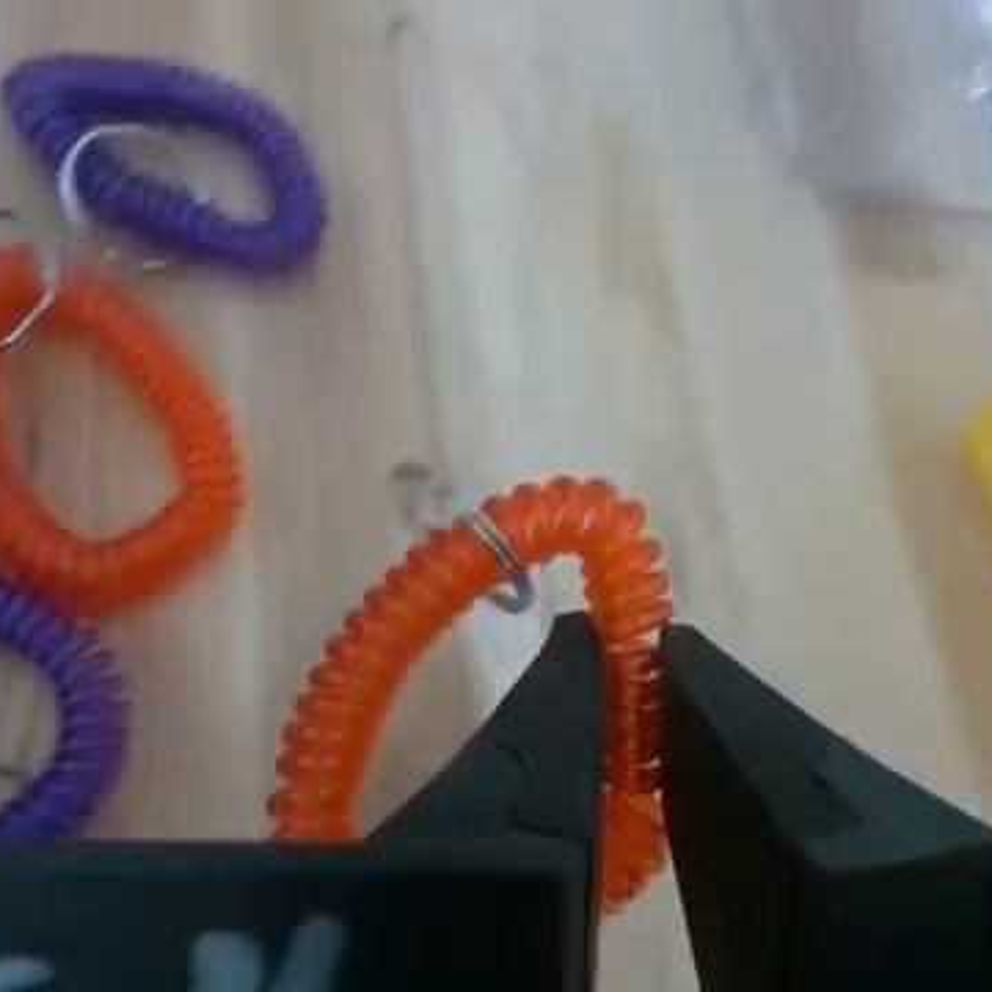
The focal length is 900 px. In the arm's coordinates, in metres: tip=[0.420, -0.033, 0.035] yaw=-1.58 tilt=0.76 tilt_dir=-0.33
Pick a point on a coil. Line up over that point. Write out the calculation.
Coil: at (618, 596)
Spot straight below the gripper: (519, 706)
Error right in the picture: about -0.003 m
Error up in the picture: about 0.006 m
Picture right, in the arm's axes = (cos(yaw), sin(yaw)) = (cos(-1.58), sin(-1.58)) = (-0.009, -1.000)
Picture up, in the arm's axes = (-sin(yaw), cos(yaw)) = (1.000, -0.009)
Move = error right * picture right + error up * picture up = -0.003 * (-0.009, -1.000) + 0.006 * (1.000, -0.009) = (0.006, 0.003) m
New position = tip + move = (0.420, -0.033) + (0.006, 0.003) = (0.426, -0.030) m
Length of the move = sqrt(0.006^2 + 0.003^2) = 0.007 m
Lined up to begin with (within 0.02 m)? 0.007 < 0.02, so yes
